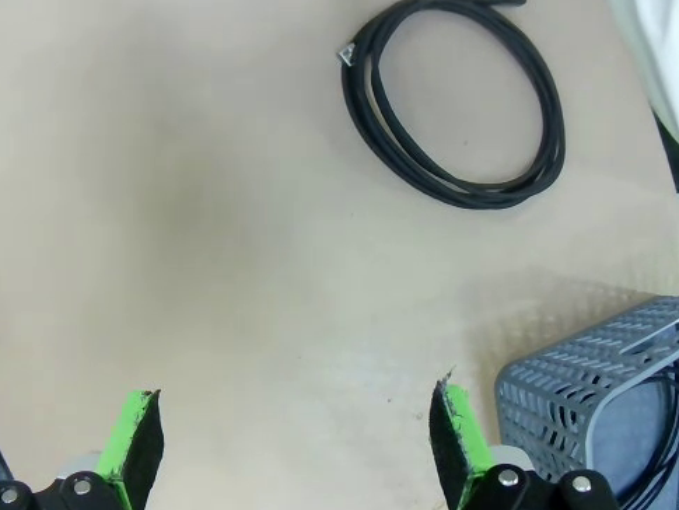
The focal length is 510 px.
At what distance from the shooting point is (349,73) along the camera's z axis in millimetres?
324

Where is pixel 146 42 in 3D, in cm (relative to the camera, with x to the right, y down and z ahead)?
(-12.8, -14.4, 30.5)

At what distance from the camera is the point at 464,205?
341mm

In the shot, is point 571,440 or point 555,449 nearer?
point 571,440

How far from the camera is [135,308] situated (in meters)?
0.306

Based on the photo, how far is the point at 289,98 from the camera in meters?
0.325

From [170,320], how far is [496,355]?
23.1cm

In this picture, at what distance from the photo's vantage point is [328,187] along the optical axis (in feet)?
1.085

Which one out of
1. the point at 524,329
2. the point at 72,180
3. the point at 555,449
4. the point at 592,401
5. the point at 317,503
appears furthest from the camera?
the point at 524,329

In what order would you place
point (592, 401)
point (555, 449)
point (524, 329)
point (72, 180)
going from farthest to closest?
point (524, 329) > point (72, 180) > point (555, 449) > point (592, 401)

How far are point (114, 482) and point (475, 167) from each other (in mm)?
318

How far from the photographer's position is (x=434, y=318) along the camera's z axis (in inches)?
13.66

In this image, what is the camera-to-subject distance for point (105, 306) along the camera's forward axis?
303 mm

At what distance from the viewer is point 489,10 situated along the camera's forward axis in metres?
0.344

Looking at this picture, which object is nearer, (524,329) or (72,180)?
(72,180)

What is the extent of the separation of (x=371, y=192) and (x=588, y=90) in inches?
8.39

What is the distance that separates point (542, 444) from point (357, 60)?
0.903 feet

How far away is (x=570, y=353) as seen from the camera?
330mm

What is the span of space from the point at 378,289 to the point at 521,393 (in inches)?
4.77

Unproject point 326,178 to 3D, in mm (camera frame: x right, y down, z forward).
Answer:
(-8, -50, 330)

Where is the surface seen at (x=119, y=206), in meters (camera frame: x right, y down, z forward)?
(-0.141, -0.031, 0.304)

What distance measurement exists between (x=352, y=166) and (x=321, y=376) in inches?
5.55

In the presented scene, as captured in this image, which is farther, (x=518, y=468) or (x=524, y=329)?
(x=524, y=329)
